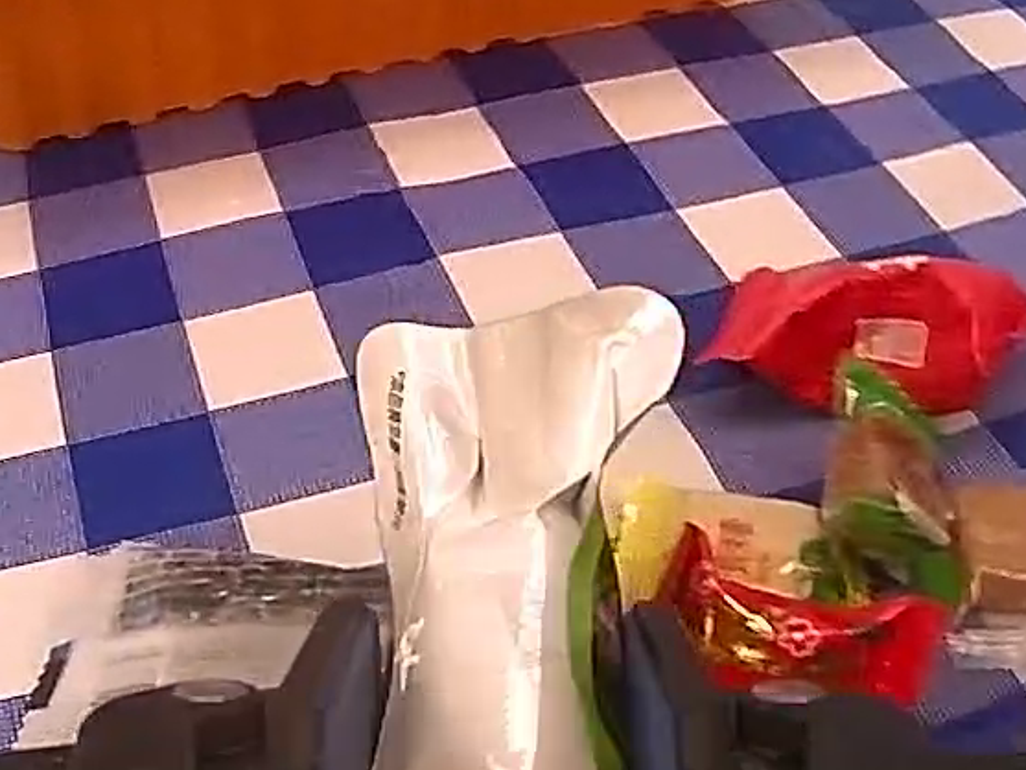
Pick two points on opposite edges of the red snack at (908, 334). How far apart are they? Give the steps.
Real size ≈ 5.8 cm
Endpoints: (716, 328), (1022, 338)
Size in the image = √((1022 - 716)² + (338 - 328)²) = 306 px
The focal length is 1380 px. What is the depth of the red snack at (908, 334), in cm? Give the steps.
Depth = focal length · real size / size in the image = 1380 · 5.8 / 306 = 26.2 cm
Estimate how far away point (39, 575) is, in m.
0.23
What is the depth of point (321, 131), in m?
0.33
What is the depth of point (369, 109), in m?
0.34
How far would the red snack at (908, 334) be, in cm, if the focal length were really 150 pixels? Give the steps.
Depth = focal length · real size / size in the image = 150 · 5.8 / 306 = 2.8 cm
